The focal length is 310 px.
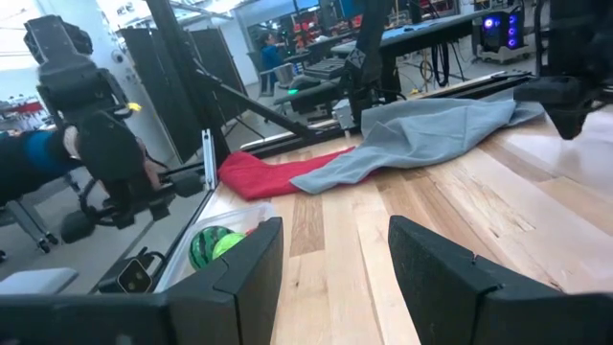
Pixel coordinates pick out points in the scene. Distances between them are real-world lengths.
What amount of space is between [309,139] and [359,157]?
22.8 cm

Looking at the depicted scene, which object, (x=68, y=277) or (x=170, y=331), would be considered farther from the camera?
(x=68, y=277)

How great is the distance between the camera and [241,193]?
0.586 meters

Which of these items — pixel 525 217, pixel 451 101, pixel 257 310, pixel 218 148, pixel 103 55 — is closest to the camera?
pixel 257 310

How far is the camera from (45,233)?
9.802 feet

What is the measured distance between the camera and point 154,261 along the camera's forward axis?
1.510 feet

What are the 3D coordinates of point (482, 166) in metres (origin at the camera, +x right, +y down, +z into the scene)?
(0.251, -0.012, 0.445)

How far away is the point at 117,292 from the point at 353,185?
1.149ft

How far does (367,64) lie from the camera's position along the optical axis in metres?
0.658

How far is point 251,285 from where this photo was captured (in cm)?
6.6

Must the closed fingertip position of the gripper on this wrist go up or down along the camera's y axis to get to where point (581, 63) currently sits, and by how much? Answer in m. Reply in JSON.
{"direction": "up", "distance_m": 0.150}

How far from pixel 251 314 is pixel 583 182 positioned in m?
0.435

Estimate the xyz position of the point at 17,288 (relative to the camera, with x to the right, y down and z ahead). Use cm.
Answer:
(-74.5, 29.3, 79.3)

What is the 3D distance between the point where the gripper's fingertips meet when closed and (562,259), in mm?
274

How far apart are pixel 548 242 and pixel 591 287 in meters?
0.055

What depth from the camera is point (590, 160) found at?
38.7cm

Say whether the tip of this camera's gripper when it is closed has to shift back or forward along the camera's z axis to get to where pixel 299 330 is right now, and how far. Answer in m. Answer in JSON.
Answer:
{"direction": "forward", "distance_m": 0.175}

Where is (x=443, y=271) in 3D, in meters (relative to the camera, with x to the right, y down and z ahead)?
(0.031, 0.022, 0.070)

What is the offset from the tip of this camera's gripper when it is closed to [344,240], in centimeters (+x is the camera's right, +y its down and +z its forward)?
(3.5, 6.2, 27.7)

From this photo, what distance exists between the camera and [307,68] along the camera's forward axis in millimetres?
1426

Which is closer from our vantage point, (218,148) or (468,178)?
(468,178)

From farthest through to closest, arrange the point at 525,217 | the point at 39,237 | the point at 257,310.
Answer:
the point at 39,237 → the point at 525,217 → the point at 257,310

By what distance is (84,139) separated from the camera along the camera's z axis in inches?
12.68

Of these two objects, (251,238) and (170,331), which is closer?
(170,331)

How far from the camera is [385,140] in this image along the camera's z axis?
1.923 feet

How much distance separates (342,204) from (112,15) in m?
4.433

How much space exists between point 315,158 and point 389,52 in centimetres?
66.2
